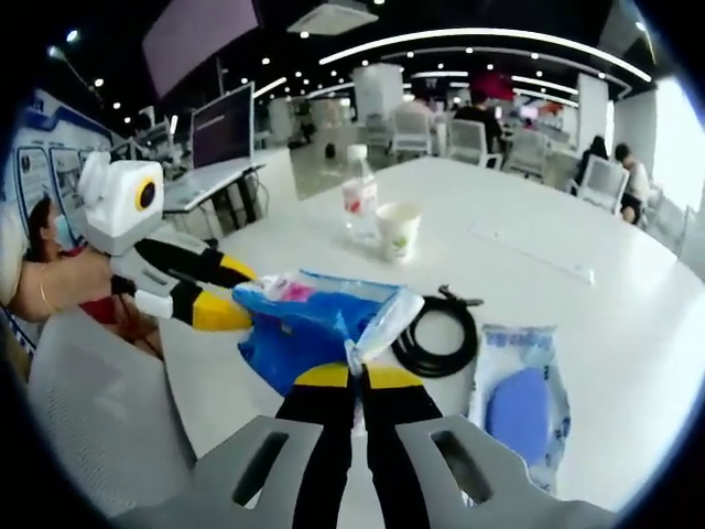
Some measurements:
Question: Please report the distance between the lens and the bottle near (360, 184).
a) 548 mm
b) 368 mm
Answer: b

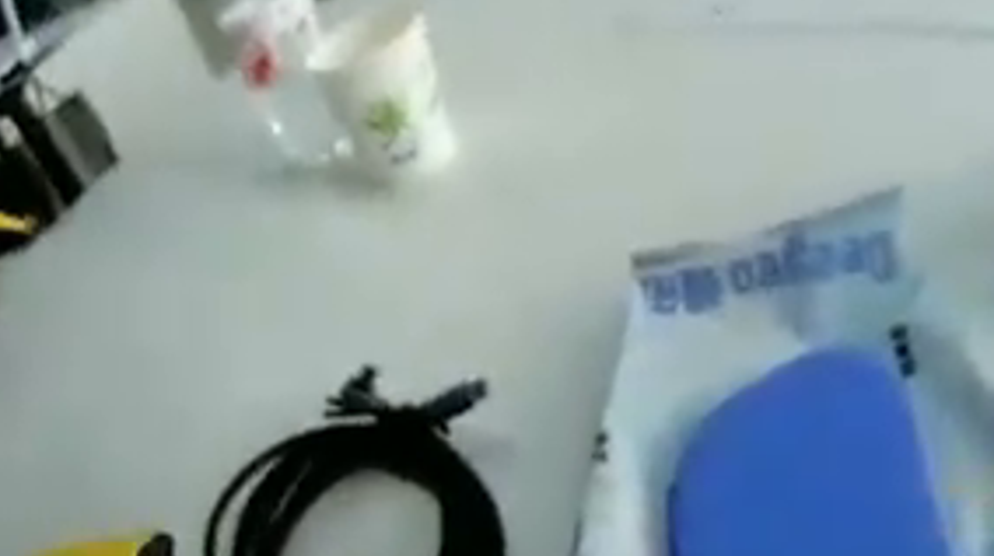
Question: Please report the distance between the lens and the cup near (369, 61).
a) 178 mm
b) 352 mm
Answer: b

